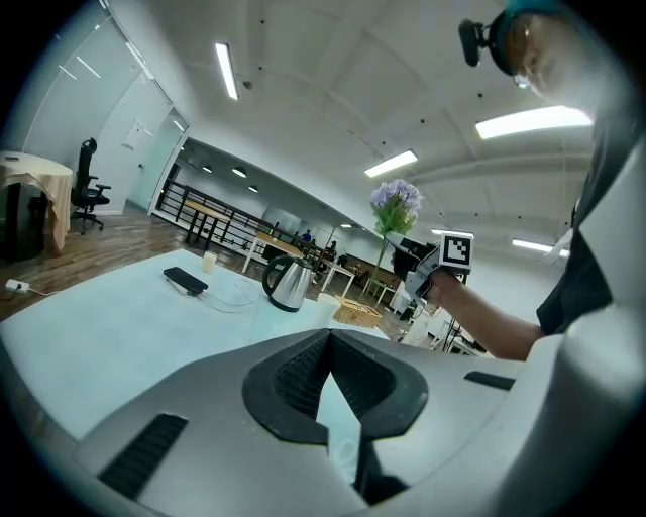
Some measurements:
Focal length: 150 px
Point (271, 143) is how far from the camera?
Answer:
Somewhere near 3.08 m.
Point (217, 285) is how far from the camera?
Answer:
Somewhere near 0.50 m.
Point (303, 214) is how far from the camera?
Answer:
Somewhere near 4.93 m.
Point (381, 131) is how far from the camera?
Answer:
Somewhere near 2.42 m.
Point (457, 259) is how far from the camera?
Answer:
Somewhere near 0.23 m.
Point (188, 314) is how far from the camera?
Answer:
Somewhere near 0.29 m.
